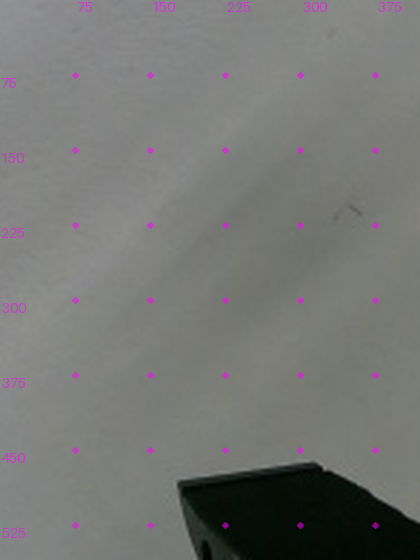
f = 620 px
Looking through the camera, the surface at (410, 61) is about 18.3 centimetres away.
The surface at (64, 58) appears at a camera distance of 17.8 centimetres.
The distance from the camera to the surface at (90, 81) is 17.8 centimetres.
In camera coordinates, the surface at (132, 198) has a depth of 17.9 centimetres.
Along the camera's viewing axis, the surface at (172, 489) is 17.9 centimetres out.
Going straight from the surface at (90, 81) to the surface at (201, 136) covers 3.7 centimetres.
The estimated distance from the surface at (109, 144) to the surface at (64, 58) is 2.9 centimetres.
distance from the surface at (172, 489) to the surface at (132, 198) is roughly 8.4 centimetres
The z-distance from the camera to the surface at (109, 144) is 17.8 centimetres.
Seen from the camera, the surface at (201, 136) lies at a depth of 18.0 centimetres.
